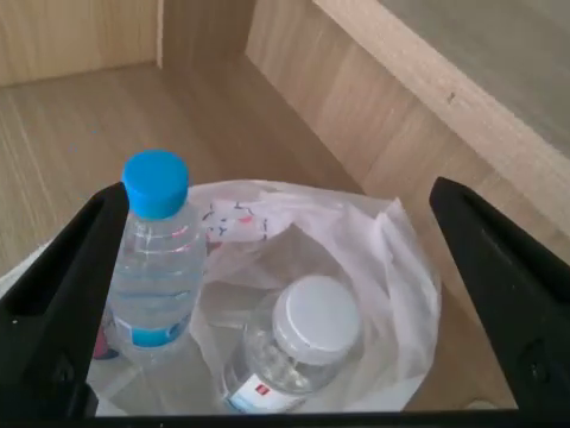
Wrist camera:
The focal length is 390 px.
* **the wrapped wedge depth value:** wrapped wedge not found
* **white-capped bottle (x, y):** [302, 333]
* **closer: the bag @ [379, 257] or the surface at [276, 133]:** the bag @ [379, 257]
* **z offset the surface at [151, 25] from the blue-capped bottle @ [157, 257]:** 0.280 meters
